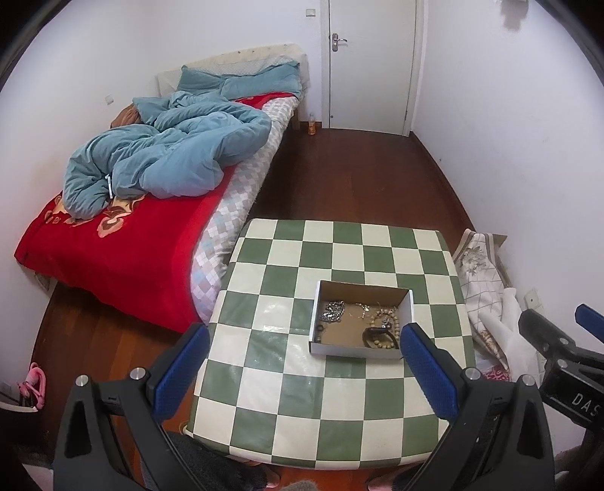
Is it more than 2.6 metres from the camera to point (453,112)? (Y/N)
N
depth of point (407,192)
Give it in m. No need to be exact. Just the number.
1.46
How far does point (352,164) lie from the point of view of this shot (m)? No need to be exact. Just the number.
1.68
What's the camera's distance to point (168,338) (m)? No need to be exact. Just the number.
0.85
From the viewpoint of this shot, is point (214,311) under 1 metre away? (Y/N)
Y
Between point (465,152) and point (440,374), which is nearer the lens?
point (440,374)
